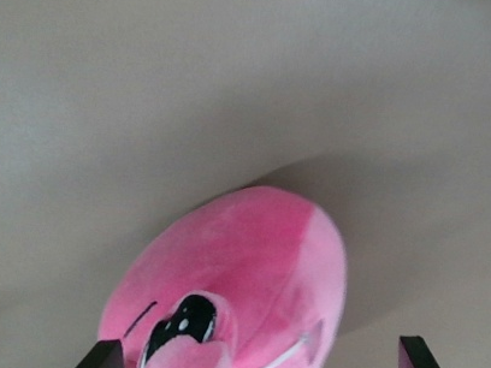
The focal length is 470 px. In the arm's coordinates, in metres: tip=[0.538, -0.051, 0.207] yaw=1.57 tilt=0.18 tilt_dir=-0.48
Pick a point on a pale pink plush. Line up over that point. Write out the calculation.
Pale pink plush: pixel (259, 251)
Spot straight below the gripper: (293, 203)
Offset right in the picture ≈ -0.016 m
Offset up in the picture ≈ -0.013 m
Picture right, in the arm's axes = (cos(yaw), sin(yaw)) = (cos(1.57), sin(1.57)) = (0.001, 1.000)
Picture up, in the arm's axes = (-sin(yaw), cos(yaw)) = (-1.000, 0.001)
Move = offset right · picture right + offset up · picture up = -0.016 · (0.001, 1.000) + (-0.013) · (-1.000, 0.001) = (0.013, -0.016) m
New position = tip + move = (0.538, -0.051) + (0.013, -0.016) = (0.551, -0.067) m
Distance to move = √(0.013² + (-0.016)²) = 0.021 m
Lined up to begin with (within 0.02 m)? 0.021 ≥ 0.02, so no
